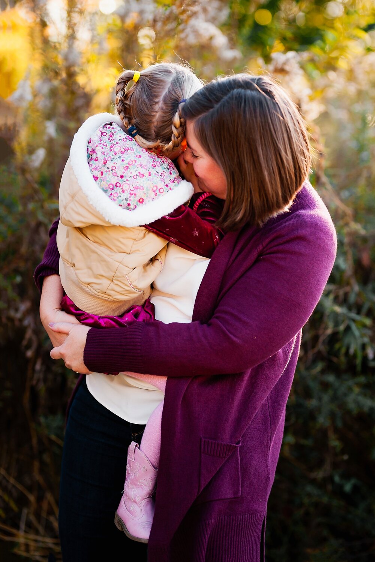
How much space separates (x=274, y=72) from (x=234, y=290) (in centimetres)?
167

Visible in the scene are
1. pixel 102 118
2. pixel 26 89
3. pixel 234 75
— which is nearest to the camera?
pixel 234 75

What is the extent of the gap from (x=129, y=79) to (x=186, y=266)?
557 millimetres

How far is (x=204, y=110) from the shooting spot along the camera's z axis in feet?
3.57

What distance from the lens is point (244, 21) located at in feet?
10.0

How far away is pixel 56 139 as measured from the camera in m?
2.46

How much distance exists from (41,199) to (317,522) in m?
2.10

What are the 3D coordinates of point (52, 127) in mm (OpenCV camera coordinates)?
(-663, -755, 2303)

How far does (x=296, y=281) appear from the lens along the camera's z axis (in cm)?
104

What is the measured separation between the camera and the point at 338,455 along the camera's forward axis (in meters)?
2.40

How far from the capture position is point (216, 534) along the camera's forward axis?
1.15 m

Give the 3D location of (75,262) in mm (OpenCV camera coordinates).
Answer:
(-301, -49, 1262)

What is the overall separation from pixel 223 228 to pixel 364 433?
1751mm

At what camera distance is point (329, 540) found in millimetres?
2342

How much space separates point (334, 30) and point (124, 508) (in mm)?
2989

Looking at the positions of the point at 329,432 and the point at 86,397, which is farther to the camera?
the point at 329,432

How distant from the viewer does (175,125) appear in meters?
1.16

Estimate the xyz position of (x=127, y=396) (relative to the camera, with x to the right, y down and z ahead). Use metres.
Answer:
(-0.16, 0.31, 1.28)

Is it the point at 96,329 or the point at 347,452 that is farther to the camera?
the point at 347,452

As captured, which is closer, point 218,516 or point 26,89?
point 218,516

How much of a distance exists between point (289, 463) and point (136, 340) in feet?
5.44

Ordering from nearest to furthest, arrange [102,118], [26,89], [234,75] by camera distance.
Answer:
[234,75]
[102,118]
[26,89]

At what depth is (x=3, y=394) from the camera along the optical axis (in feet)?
8.43
